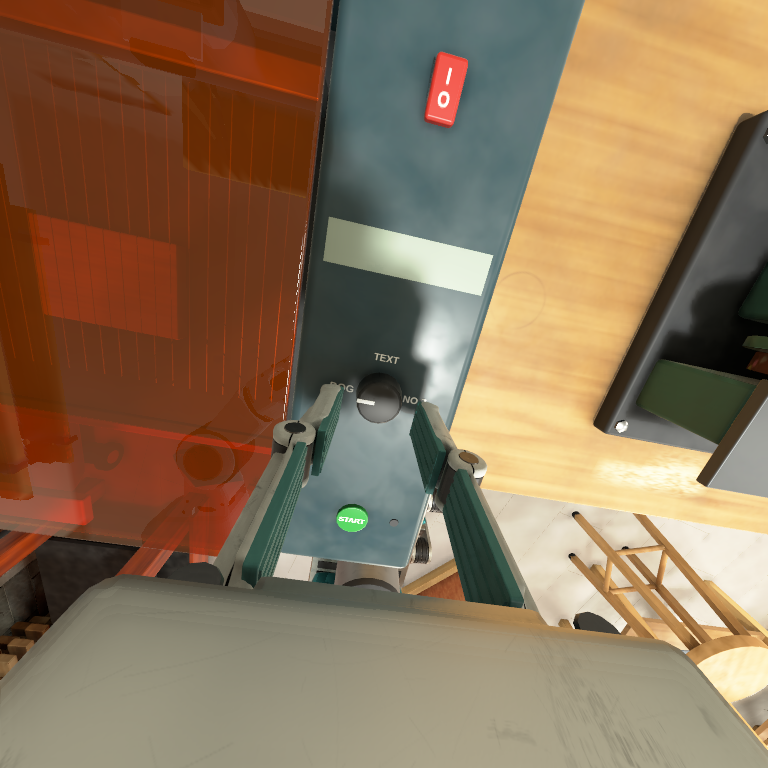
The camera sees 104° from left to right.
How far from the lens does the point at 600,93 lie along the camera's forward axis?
0.31m

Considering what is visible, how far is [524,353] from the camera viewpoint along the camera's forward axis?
1.308ft

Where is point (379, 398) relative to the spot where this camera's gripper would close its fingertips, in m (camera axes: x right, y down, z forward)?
(0.001, -0.014, 0.020)

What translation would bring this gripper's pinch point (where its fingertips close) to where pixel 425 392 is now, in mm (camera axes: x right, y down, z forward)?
(33, -17, 39)

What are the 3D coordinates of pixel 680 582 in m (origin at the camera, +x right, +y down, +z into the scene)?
(1.781, 1.192, 1.786)

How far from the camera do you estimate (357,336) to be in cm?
19.5

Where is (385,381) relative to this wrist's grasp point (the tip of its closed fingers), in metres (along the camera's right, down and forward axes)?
(0.005, -0.025, 0.020)

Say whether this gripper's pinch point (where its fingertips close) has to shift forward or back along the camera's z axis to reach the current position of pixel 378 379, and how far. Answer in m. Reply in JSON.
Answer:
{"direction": "forward", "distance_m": 0.021}

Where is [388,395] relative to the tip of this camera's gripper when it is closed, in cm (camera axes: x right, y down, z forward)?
(0.7, -1.6, 1.9)

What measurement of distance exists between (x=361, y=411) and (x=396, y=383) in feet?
0.10

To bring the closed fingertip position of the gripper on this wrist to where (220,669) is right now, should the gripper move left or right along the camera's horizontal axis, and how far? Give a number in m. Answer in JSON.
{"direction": "left", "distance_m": 0.016}

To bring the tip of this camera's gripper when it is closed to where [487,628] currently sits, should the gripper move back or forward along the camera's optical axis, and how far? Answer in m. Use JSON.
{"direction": "back", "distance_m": 0.124}

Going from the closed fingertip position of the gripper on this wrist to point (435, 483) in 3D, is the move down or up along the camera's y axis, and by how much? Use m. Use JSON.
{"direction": "down", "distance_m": 0.023}

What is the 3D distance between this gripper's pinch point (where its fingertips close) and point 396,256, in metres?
0.10

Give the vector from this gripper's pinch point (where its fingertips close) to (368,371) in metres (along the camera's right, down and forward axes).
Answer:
(-0.007, -0.032, 0.032)

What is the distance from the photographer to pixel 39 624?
1.43m

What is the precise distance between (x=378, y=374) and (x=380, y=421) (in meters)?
0.03

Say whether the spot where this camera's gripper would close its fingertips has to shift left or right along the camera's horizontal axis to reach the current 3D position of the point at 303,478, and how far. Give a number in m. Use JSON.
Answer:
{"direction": "left", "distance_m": 0.030}

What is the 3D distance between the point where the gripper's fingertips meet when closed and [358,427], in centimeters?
4.9

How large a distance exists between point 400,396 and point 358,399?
2.7 centimetres
